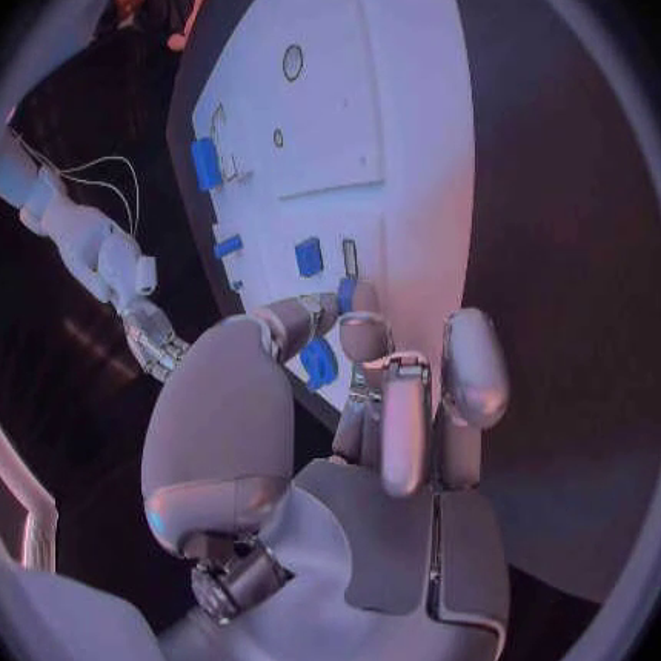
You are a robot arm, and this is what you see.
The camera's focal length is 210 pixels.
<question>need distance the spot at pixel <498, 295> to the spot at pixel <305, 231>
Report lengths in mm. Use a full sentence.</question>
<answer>The Euclidean distance from the spot at pixel <498, 295> to the spot at pixel <305, 231> measures 148 millimetres.</answer>
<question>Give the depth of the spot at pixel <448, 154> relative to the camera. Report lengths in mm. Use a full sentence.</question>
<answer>The picture puts the spot at pixel <448, 154> at a depth of 82 millimetres.</answer>
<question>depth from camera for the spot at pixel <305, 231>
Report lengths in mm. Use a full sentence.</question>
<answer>The picture puts the spot at pixel <305, 231> at a depth of 171 millimetres.</answer>
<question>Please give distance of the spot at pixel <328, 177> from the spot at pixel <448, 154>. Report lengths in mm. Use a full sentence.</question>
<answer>The distance of the spot at pixel <328, 177> from the spot at pixel <448, 154> is about 77 millimetres.</answer>
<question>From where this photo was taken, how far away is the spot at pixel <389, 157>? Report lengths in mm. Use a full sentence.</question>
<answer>Seen from the camera, the spot at pixel <389, 157> lies at a depth of 102 millimetres.</answer>
